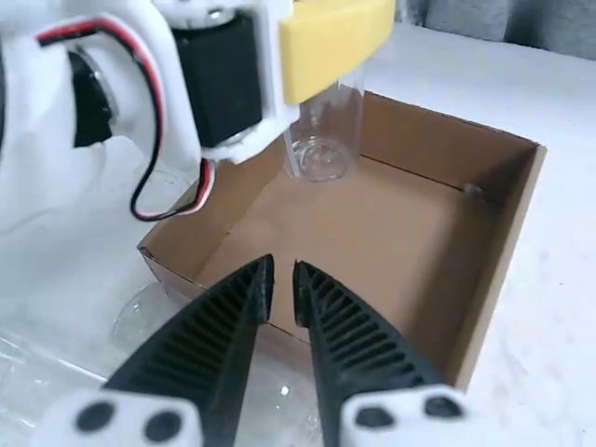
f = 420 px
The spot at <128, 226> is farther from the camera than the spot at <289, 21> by 17.8 centimeters.
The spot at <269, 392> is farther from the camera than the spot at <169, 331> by 11.0 centimeters.
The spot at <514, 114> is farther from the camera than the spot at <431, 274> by 9.1 centimeters.
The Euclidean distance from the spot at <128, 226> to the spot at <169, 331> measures 20.4 centimeters.
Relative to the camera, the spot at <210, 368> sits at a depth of 9.1 centimeters.
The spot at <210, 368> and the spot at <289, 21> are 8.4 centimeters apart.
